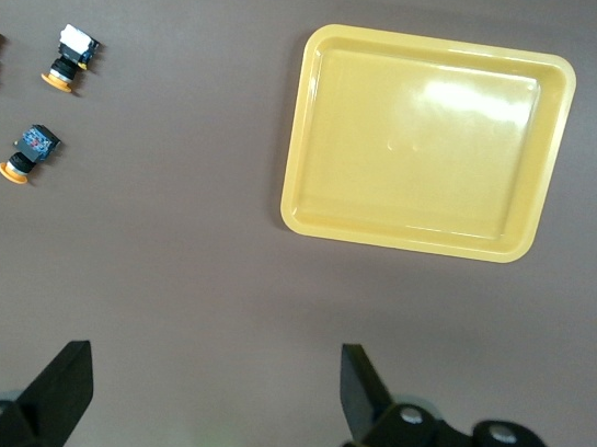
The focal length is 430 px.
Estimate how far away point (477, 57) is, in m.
0.516
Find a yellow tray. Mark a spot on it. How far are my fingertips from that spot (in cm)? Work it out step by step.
Where the fingertips would meet: at (221, 354), depth ≈ 16.4 cm
Yellow tray: at (425, 142), depth ≈ 55.5 cm
Forward = object depth - fingertip depth = 55.5 - 16.4 = 39.1 cm
Right of the fingertips ≈ 24.2 cm
Down from the fingertips ≈ -13.5 cm
Total distance = √(forward² + right² + down²) = √(39.1² + 24.2² + (-13.5)²) = 47.9 cm
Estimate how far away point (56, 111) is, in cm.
56.6
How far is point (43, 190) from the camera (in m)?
0.586
